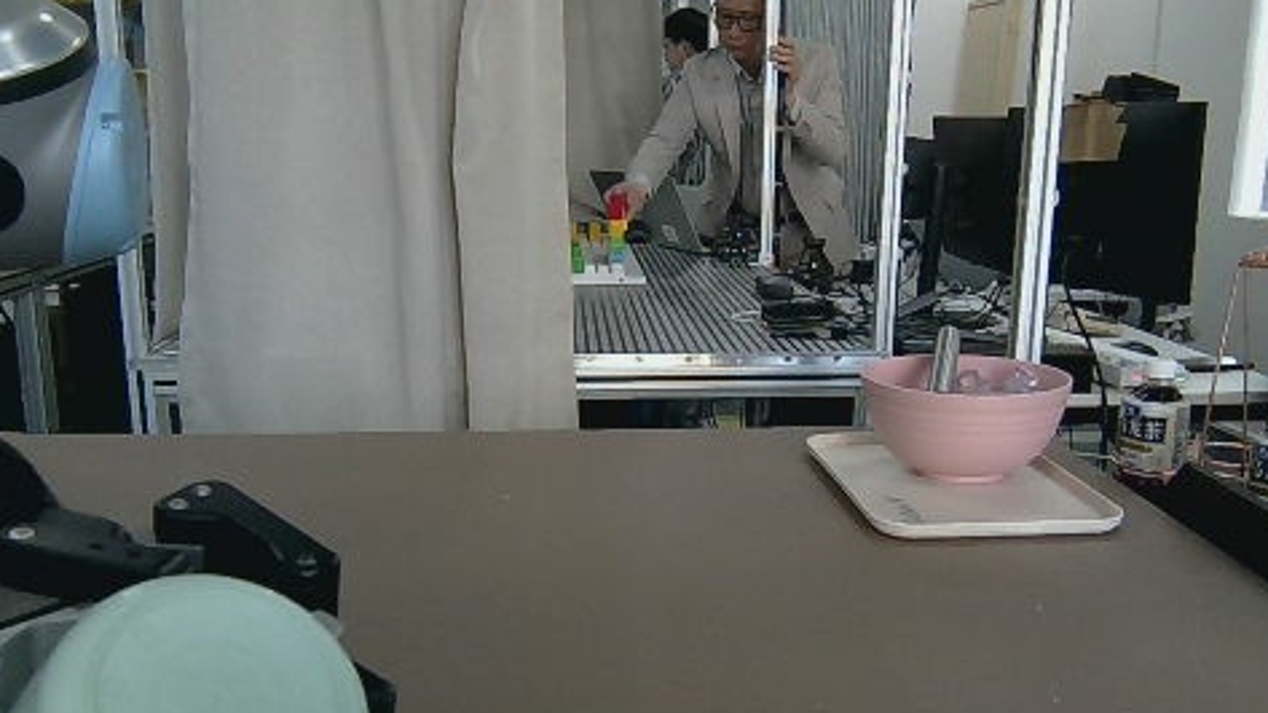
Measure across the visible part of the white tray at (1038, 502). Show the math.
Physical size ≈ 25.4 cm
Edges: (835, 478), (1119, 517)
Apparent size = √((1119 - 835)² + (517 - 478)²) = 287 px
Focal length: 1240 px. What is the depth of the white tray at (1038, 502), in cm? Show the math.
Distance from the camera = focal length · physical size / apparent size = 1240 · 25.4 / 287 = 109.7 cm
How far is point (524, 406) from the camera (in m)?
1.937
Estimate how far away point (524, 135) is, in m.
1.858
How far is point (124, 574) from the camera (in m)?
0.293
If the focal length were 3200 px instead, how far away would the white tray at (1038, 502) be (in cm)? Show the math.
Distance from the camera = focal length · physical size / apparent size = 3200 · 25.4 / 287 = 283.2 cm
